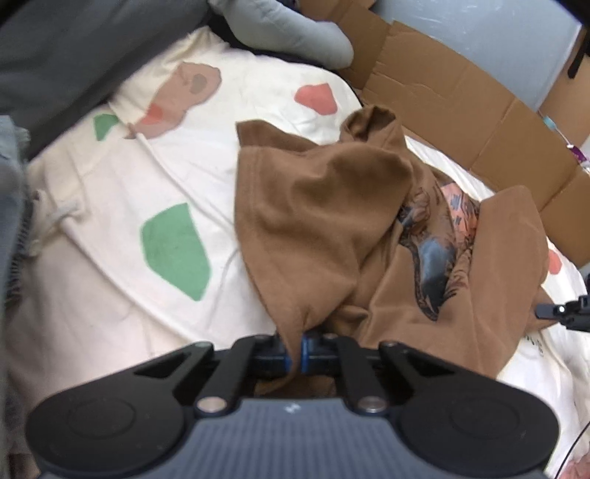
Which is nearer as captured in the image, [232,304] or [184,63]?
[232,304]

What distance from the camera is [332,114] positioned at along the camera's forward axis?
1.002 ft

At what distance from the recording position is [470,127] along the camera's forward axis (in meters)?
0.43

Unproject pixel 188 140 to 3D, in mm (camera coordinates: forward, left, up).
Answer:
(244, 102, 120)

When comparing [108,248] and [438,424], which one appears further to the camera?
[108,248]

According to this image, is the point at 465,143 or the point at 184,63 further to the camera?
the point at 465,143

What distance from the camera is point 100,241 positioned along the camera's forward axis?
170 mm

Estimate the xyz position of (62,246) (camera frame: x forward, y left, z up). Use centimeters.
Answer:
(15.8, 17.6, 1.1)

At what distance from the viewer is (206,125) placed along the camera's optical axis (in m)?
0.26

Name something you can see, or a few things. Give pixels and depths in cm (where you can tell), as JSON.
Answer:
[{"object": "grey cushion", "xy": [288, 33], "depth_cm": 29.6}, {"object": "bed", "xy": [110, 294], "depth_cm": 15.8}, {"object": "brown shirt", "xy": [332, 220]}]

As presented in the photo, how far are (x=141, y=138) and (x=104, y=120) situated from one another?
84 mm

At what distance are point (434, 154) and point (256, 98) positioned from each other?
357mm

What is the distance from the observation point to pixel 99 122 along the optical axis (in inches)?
9.37

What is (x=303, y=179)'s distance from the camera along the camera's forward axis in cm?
18.0

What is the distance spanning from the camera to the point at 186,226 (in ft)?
0.64

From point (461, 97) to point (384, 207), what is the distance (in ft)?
1.40

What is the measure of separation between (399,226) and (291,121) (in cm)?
16.5

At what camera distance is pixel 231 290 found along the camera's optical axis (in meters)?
0.18
